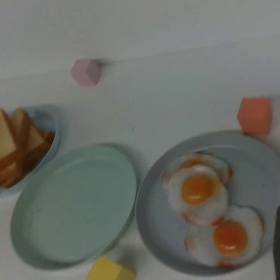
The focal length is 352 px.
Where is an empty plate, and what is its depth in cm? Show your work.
Position in the image: (74, 201)
Opposite edges: (11, 239), (137, 177)
Apparent span = √((137 - 11)² + (239 - 177)²) = 140 px
Physical span ≈ 18.3 cm
Distance = focal length × physical span / apparent span = 352 × 18.3 / 140 = 46.0 cm
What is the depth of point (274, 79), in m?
0.498
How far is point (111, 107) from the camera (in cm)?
57.6
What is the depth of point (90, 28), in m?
0.586
